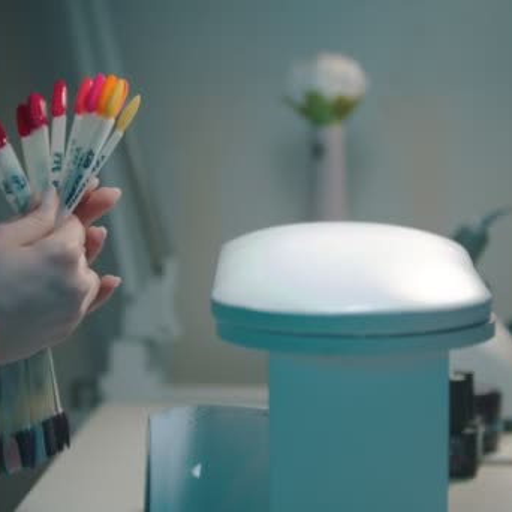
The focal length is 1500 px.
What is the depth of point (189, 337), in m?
1.684
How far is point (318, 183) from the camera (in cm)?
157.5
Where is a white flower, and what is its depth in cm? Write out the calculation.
Pixel: (327, 78)
Opposite edges: (289, 80), (364, 77)
Size in the image = √((364 − 289)² + (80 − 77)²) = 75 px
Actual size ≈ 7.5 cm
Depth = focal length × actual size ÷ size in the image = 1500 × 7.5 ÷ 75 = 150.0 cm
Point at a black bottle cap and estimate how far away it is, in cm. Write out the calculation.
Pixel: (461, 400)
Opposite edges: (460, 431), (463, 372)
Size in the image = √((463 − 460)² + (431 − 372)²) = 59 px
Actual size ≈ 4.5 cm
Depth = focal length × actual size ÷ size in the image = 1500 × 4.5 ÷ 59 = 114.4 cm
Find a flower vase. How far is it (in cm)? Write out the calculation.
Pixel: (330, 172)
Opposite edges: (328, 125), (331, 219)
Size in the image = √((331 − 328)² + (219 − 125)²) = 94 px
Actual size ≈ 9.8 cm
Depth = focal length × actual size ÷ size in the image = 1500 × 9.8 ÷ 94 = 156.4 cm
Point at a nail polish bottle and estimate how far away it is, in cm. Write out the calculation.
Pixel: (463, 428)
Opposite edges: (461, 373), (464, 476)
Size in the image = √((464 − 461)² + (476 − 373)²) = 103 px
Actual size ≈ 7.8 cm
Depth = focal length × actual size ÷ size in the image = 1500 × 7.8 ÷ 103 = 113.6 cm
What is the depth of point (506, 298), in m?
1.645
